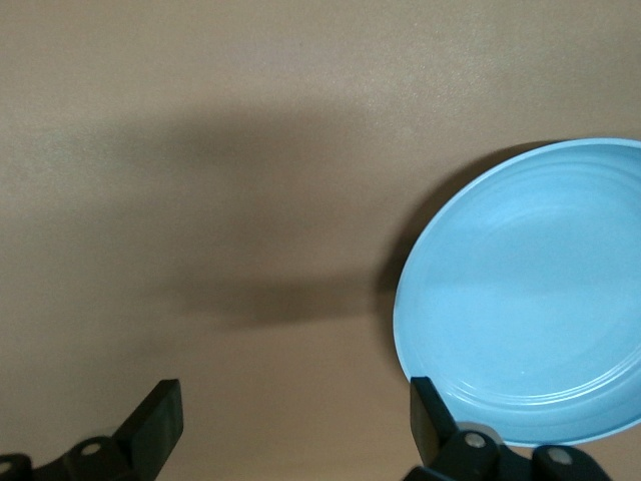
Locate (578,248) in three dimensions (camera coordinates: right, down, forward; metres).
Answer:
(0.153, 0.004, 0.230)

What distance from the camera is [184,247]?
0.240m

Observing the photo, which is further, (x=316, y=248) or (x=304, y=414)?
(x=304, y=414)

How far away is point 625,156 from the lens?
0.659 feet

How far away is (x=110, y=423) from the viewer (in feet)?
0.934

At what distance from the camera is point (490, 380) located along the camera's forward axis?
25.9 centimetres

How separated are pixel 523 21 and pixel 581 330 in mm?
188

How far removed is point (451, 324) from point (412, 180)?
9.6 centimetres

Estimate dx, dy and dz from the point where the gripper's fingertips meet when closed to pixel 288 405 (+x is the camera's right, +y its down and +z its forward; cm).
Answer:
(-1.3, 5.7, 11.2)

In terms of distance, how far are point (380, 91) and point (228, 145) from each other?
8.9 cm

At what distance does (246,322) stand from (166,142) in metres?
0.121

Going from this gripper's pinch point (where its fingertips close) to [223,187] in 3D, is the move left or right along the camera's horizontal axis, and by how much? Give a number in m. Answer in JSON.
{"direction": "left", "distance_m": 0.047}

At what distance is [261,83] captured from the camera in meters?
0.209

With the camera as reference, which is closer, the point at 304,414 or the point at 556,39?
the point at 556,39

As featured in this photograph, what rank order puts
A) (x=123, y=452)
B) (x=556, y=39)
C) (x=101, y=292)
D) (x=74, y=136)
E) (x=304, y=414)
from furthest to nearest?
(x=304, y=414) → (x=101, y=292) → (x=74, y=136) → (x=556, y=39) → (x=123, y=452)

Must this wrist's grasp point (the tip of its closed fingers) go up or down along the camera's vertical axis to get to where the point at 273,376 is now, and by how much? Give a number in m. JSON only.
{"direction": "down", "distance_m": 0.033}

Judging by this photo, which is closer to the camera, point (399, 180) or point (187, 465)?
point (399, 180)

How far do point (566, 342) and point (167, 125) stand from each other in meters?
0.280

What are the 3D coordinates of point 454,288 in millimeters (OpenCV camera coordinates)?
(81, 28, 239)

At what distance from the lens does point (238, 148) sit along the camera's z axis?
0.220 meters

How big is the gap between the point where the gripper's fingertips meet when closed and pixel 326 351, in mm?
99

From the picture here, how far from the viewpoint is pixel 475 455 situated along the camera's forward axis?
0.098 metres

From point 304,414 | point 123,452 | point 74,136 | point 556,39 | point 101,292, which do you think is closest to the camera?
point 123,452

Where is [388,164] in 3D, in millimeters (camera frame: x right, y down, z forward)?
(37, -44, 221)

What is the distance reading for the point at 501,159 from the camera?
0.219m

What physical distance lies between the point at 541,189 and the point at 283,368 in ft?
0.644

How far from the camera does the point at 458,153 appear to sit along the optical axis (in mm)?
219
